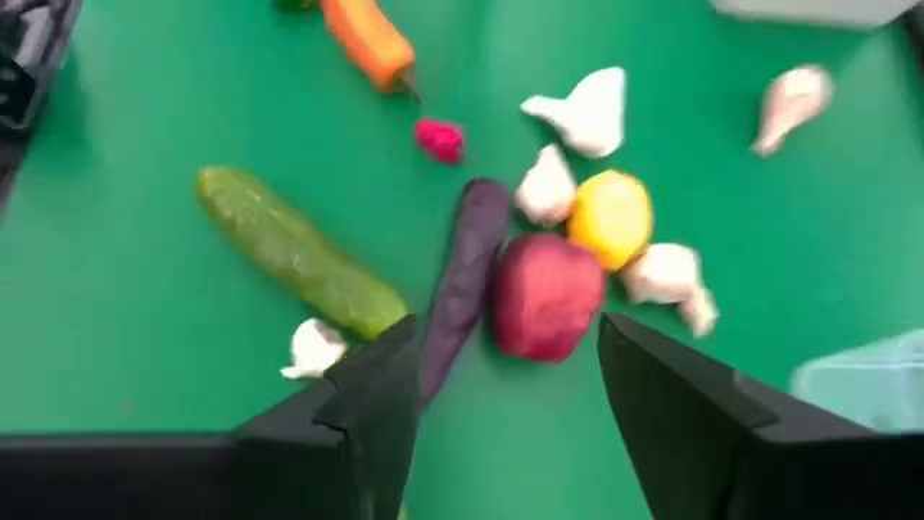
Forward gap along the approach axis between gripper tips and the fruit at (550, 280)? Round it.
14 centimetres.
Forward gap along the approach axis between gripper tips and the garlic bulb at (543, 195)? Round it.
21 centimetres.
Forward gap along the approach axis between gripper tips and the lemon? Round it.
19 centimetres.
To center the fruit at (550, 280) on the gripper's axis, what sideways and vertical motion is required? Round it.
Right: 4 centimetres / down: 5 centimetres.
